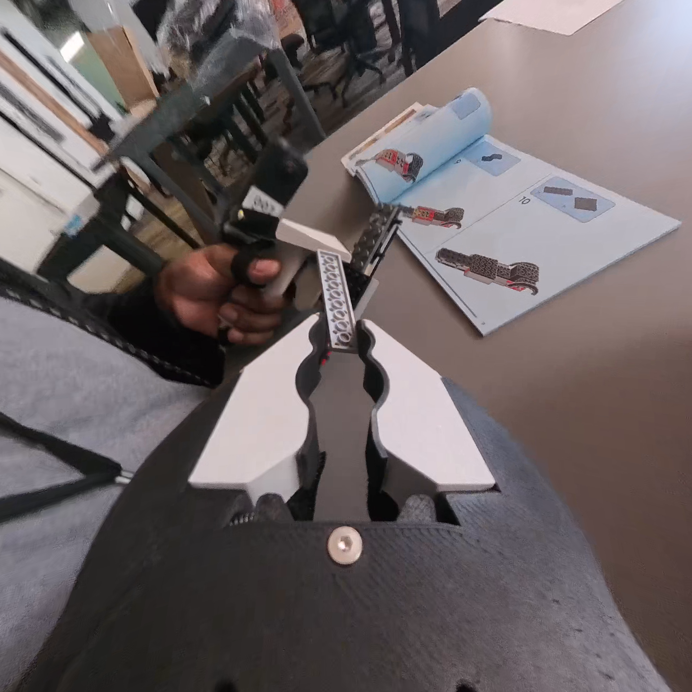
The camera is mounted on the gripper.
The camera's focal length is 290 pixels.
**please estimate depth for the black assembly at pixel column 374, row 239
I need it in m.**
Looks like 0.196 m.

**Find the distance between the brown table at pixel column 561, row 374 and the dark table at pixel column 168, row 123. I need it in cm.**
approx 194.9 cm

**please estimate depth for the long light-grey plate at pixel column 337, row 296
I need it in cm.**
Estimated at 16.1 cm.

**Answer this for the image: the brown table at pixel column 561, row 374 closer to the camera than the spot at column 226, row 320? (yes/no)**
yes

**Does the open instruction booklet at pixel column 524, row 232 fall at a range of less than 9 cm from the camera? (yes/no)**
no

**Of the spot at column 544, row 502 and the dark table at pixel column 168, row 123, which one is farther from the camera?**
I think the dark table at pixel column 168, row 123.

